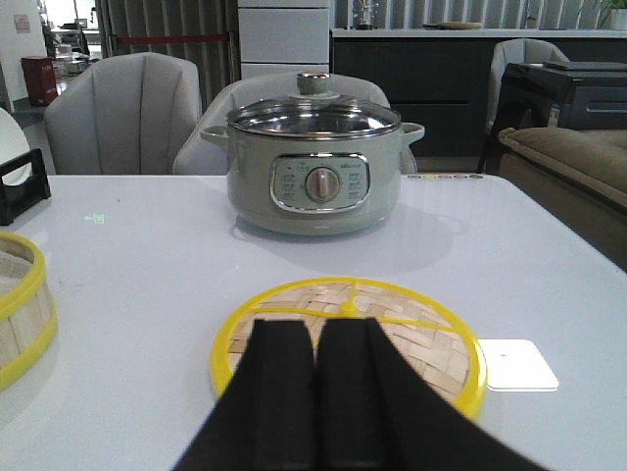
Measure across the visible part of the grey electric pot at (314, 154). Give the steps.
Actual size ~ 20.4 cm
Edges: (265, 228), (338, 95)
Apparent size = sqrt((338 - 265)**2 + (228 - 95)**2) = 152 px
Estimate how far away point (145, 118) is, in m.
1.455
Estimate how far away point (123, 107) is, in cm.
145.6
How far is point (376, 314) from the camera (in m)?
0.405
